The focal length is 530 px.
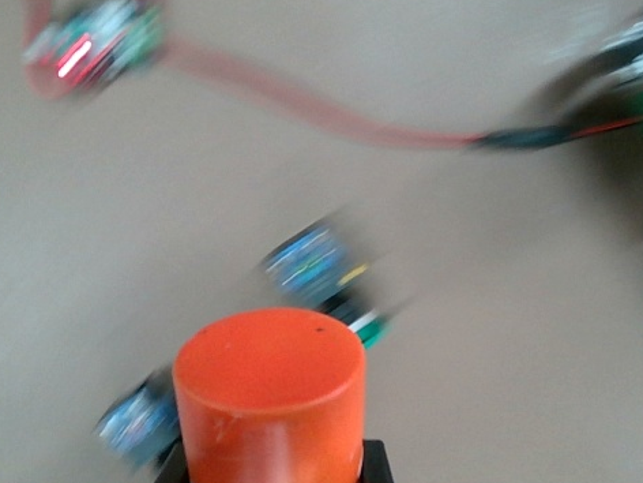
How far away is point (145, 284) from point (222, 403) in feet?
0.769

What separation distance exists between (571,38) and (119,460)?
39.1cm

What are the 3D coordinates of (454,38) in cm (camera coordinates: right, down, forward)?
(7.6, -11.5, 30.7)

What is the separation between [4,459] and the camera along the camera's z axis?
348 millimetres

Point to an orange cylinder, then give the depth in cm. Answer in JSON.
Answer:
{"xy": [269, 401], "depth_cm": 11.2}

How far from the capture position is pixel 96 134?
0.310 meters

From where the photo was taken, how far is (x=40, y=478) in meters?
0.352

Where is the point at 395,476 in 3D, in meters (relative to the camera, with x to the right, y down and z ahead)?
(0.052, 0.164, 0.361)

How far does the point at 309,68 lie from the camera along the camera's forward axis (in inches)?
12.12

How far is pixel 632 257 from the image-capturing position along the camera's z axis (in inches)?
13.22

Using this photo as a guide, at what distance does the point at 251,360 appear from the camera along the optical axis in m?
0.126

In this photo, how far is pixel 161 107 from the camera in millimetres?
309

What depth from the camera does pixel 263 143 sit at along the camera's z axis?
0.315 m

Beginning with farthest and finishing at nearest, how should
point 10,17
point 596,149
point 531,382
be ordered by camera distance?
1. point 531,382
2. point 596,149
3. point 10,17

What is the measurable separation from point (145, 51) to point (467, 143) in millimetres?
192

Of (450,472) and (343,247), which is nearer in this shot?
(343,247)

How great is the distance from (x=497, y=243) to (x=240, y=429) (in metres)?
0.257
